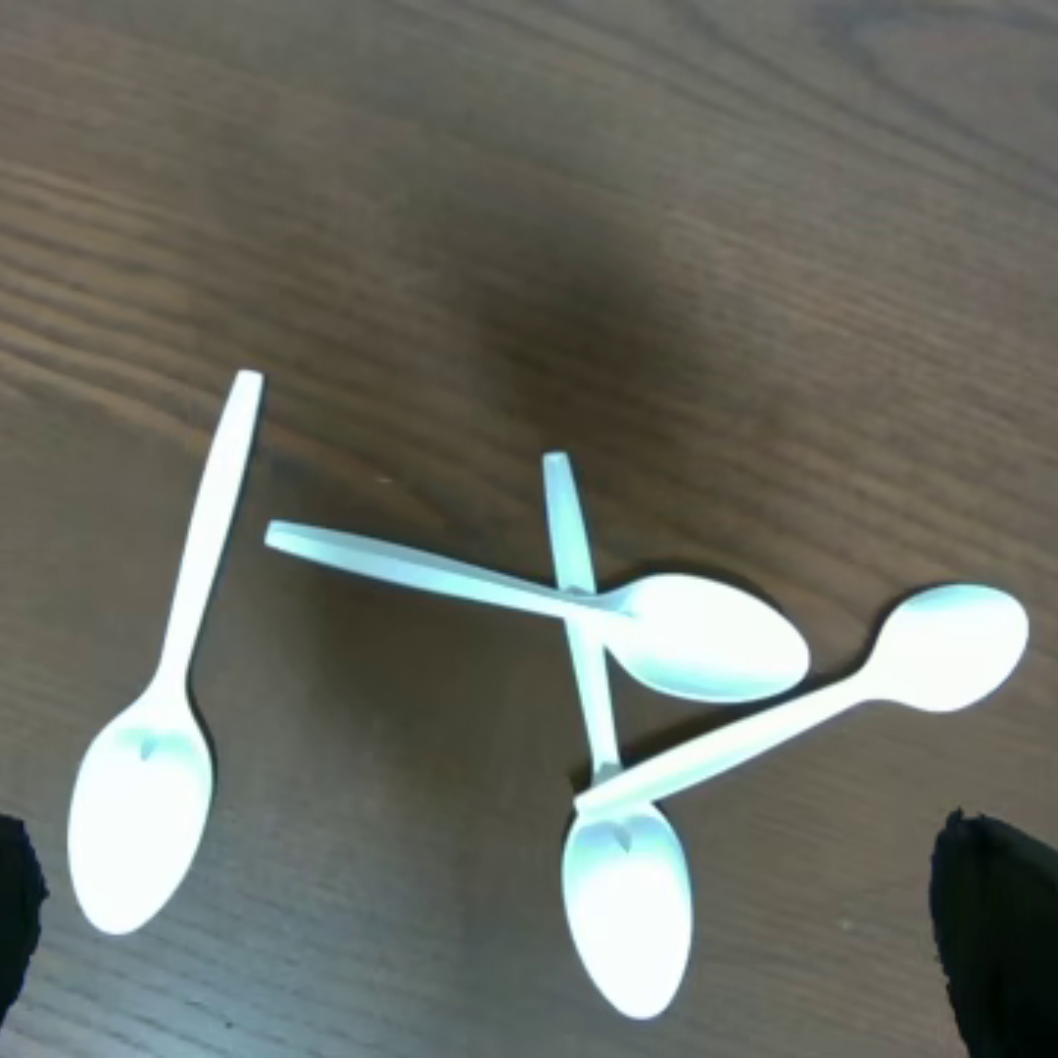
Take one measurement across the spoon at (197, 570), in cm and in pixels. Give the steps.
Physical size ≈ 17.1 cm
Edge pixels: (107, 933), (248, 371)
Size in the image = √((248 - 107)² + (933 - 371)²) = 579 px
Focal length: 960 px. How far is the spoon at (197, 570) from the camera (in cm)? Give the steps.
Depth = focal length · physical size / size in the image = 960 · 17.1 / 579 = 28.4 cm
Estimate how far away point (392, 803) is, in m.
0.28
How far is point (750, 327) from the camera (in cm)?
33.7
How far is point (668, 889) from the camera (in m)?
0.27
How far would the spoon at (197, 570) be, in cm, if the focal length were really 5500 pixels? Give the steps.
Depth = focal length · physical size / size in the image = 5500 · 17.1 / 579 = 162.4 cm
